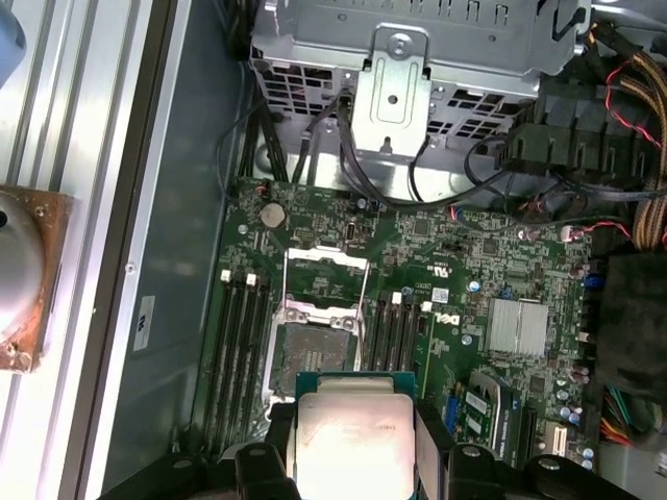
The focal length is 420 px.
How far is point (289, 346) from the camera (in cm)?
33.3
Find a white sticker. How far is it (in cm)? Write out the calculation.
Pixel: (144, 320)
Edge pixels: (139, 349), (148, 296)
Size in the image = √((148 - 139)² + (349 - 296)²) = 54 px
Actual size ≈ 3.0 cm
Depth = focal length × actual size / size in the image = 420 × 3.0 / 54 = 23.3 cm
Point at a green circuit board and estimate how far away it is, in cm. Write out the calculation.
Pixel: (434, 285)
Edge pixels: (209, 314), (577, 322)
Size in the image = √((577 - 209)² + (322 - 314)²) = 368 px
Actual size ≈ 30.0 cm
Depth = focal length × actual size / size in the image = 420 × 30.0 / 368 = 34.2 cm
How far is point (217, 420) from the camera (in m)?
0.329
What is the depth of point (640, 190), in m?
0.276
